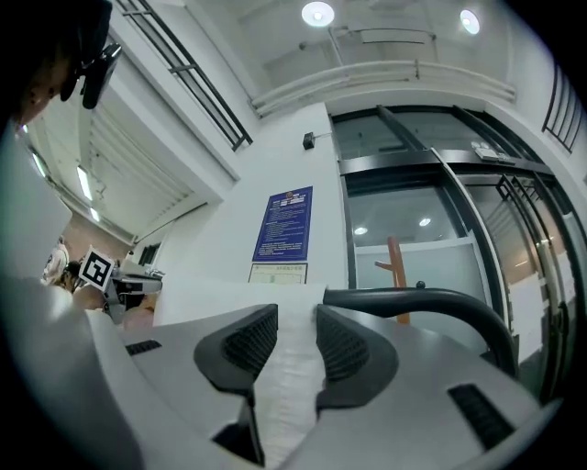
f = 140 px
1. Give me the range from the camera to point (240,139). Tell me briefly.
Maybe 169.4 centimeters.
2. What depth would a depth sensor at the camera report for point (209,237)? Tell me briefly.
Estimated at 101.6 centimeters.
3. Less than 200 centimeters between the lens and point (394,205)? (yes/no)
Yes.
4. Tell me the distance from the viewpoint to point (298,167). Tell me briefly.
Approximately 95.1 centimeters.
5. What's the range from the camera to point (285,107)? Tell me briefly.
Approximately 213.6 centimeters.
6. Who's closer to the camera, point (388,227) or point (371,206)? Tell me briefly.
Point (388,227), it seems.
